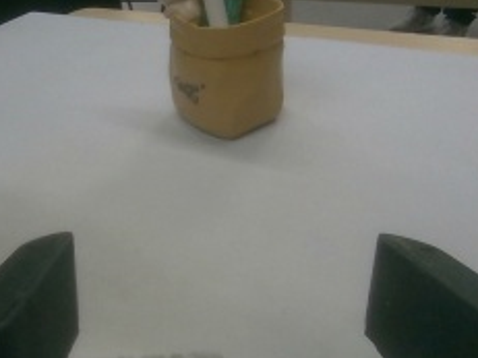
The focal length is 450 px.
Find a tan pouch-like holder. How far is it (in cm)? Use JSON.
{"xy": [230, 79], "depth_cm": 28.4}
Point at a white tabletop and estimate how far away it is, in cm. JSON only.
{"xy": [406, 207], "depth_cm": 24.3}
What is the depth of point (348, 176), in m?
0.27
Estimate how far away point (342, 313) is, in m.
0.20
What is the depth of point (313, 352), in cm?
18.5
